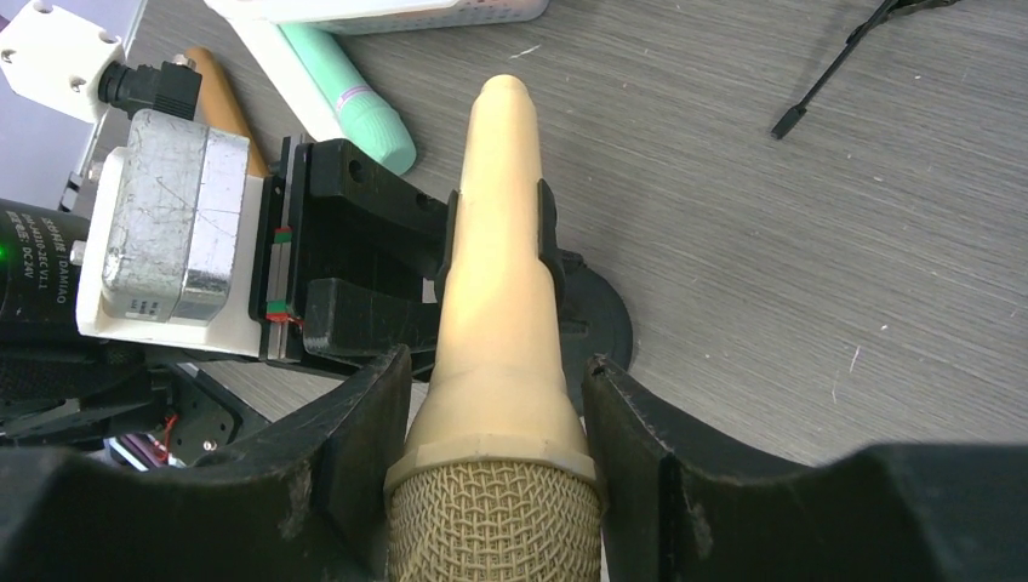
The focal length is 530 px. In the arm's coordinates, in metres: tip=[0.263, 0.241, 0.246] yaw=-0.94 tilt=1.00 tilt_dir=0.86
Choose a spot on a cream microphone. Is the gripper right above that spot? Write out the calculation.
Cream microphone: at (490, 481)
Spot straight below the gripper: (612, 350)
Gap right in the picture ≈ 0.018 m (measured parallel to the ground, though from here the point appears left of the landing spot)
Gap up in the picture ≈ -0.019 m
Picture right, in the arm's axes = (cos(yaw), sin(yaw)) = (cos(-0.94), sin(-0.94)) = (0.590, -0.808)
Picture up, in the arm's axes = (-sin(yaw), cos(yaw)) = (0.808, 0.590)
Move = gap right × picture right + gap up × picture up = 0.018 × (0.590, -0.808) + (-0.019) × (0.808, 0.590) = (-0.005, -0.026) m
Target = tip + move = (0.263, 0.241) + (-0.005, -0.026) = (0.258, 0.215) m
Length of the move = √((-0.005)² + (-0.026)²) = 0.026 m
Lined up (within 0.02 m)? 0.026 ≥ 0.02, so no
